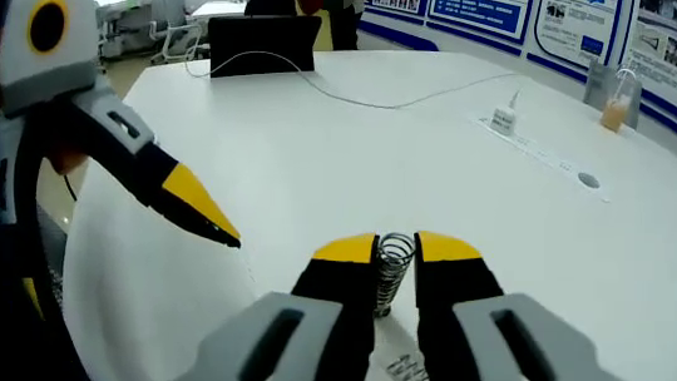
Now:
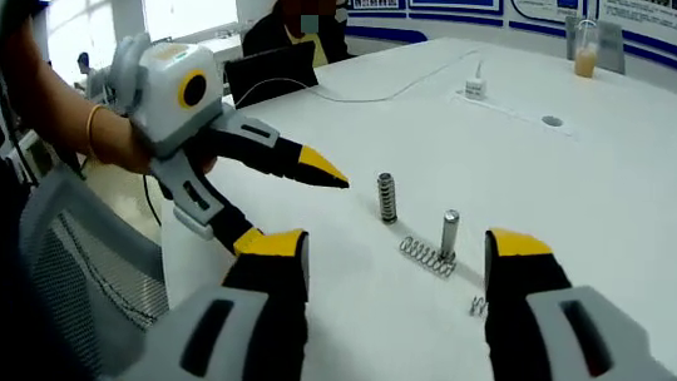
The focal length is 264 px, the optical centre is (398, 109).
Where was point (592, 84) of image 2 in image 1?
[618, 140]
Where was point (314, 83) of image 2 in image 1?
[309, 68]
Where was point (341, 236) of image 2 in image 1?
hidden
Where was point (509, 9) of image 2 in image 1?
[530, 40]
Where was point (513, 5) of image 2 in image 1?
[535, 37]
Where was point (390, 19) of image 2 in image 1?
[406, 23]
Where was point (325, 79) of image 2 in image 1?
[324, 67]
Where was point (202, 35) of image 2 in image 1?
out of view
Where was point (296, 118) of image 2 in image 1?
[278, 105]
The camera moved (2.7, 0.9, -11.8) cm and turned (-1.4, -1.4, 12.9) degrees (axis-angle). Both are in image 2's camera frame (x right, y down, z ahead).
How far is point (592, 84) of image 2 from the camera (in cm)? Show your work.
Match in image 1: (618, 140)
Lens distortion: too large to triangulate
Depth by eye ≈ 59.6 cm
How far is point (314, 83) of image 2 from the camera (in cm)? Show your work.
Match in image 1: (309, 68)
Lens distortion: small
Without the rotation = (309, 68) rotated by (1.4, 1.4, -12.9) degrees = (308, 82)
Parallax in x = 308 − 314 = -6 px, too small to triangulate
Depth by eye ≈ 66.4 cm
